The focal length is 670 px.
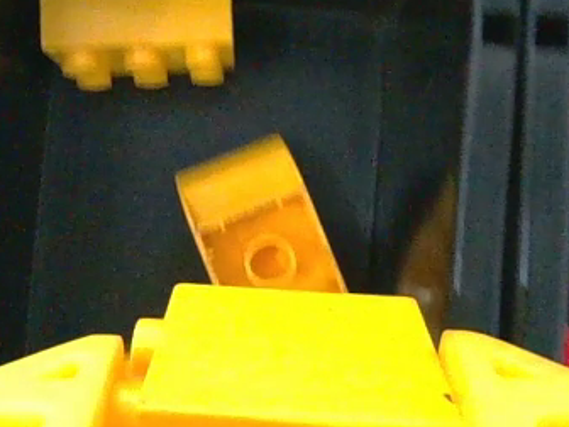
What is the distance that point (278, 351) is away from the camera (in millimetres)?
84

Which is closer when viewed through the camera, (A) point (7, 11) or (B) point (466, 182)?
(B) point (466, 182)

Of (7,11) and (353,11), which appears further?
(353,11)

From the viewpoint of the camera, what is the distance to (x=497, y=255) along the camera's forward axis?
12.2 centimetres

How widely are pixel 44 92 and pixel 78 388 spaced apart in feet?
0.438

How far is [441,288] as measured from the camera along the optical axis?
0.423ft

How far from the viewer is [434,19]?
0.149 m

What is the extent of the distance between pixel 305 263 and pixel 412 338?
8.8 cm

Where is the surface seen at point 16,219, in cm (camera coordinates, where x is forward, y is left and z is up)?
(17.6, 7.2, -0.1)

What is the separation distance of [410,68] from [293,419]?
11.7 cm

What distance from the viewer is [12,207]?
172mm

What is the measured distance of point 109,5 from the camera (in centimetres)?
16.2

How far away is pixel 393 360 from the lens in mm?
83

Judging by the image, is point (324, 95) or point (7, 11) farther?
point (324, 95)

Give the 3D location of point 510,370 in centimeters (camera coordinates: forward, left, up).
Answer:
(8.3, -2.8, -1.9)

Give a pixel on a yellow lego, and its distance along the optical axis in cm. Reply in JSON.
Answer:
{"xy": [293, 383], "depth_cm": 7.8}

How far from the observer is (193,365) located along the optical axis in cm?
8.1
